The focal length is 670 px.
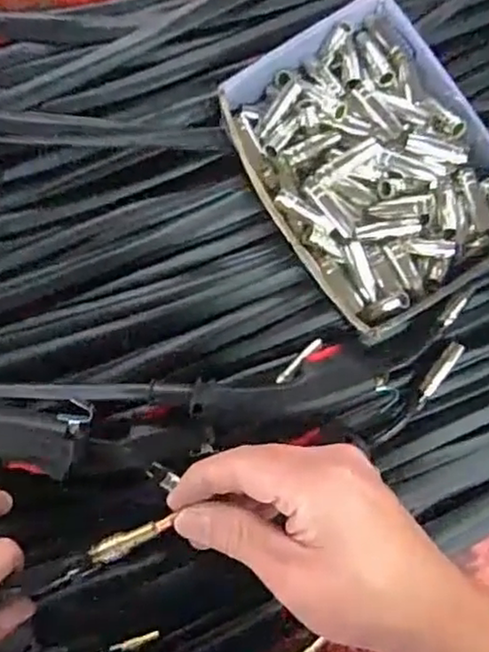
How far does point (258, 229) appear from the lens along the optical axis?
24.24 inches

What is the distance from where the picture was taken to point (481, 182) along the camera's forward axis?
0.561m

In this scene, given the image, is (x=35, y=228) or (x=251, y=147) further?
(x=35, y=228)

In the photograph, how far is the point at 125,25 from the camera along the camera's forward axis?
2.054ft

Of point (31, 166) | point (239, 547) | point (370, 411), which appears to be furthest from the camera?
point (31, 166)

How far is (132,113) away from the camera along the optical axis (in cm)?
63.3

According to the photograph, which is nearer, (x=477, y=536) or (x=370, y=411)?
(x=370, y=411)

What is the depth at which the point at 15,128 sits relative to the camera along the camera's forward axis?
2.021ft

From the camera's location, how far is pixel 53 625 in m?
0.572

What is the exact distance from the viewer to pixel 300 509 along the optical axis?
298mm

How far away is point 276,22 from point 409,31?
13.8cm

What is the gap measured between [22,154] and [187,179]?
5.97 inches

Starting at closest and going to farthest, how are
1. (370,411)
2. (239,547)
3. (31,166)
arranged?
1. (239,547)
2. (370,411)
3. (31,166)

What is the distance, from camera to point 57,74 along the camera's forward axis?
618 millimetres

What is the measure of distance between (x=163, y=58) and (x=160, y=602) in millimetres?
496

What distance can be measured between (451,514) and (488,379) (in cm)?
13.2

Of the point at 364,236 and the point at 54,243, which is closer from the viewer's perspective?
the point at 364,236

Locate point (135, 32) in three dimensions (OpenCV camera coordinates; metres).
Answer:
(-0.102, -0.274, 0.625)

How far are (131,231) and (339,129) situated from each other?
216 mm

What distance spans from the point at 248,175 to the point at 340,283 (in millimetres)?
119

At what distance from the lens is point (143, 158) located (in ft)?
2.099

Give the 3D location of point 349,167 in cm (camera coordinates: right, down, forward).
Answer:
(8.7, -13.2, 55.2)

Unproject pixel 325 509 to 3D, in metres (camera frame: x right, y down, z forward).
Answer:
(0.036, 0.081, 0.294)
